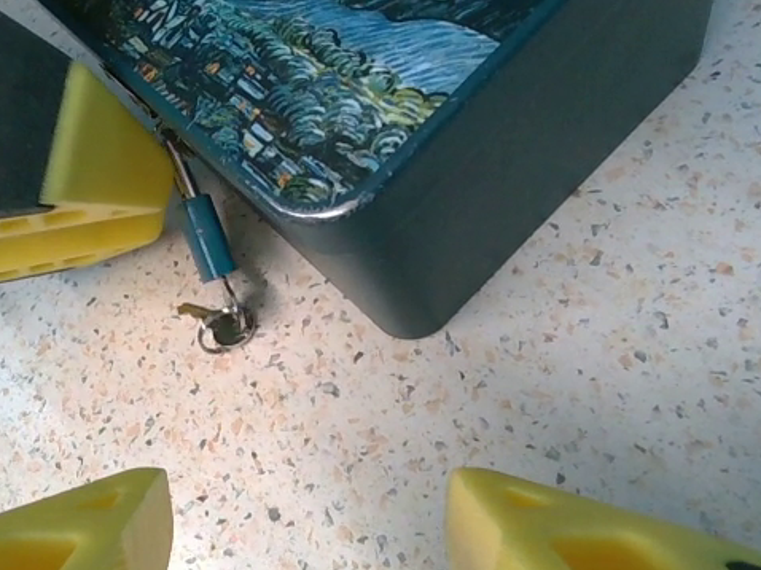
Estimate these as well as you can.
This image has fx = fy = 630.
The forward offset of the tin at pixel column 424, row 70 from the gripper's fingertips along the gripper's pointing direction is 0.051m.
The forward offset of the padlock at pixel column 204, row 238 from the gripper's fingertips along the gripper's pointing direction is 0.097m.
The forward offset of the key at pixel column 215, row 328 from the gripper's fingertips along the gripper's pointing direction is 0.098m.
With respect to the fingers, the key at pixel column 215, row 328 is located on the left.
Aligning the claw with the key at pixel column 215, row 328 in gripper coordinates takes 0.028m to the left and 0.031m down.
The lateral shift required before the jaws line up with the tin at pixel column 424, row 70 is 0.022m to the right.
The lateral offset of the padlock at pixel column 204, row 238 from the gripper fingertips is 0.029m to the left.
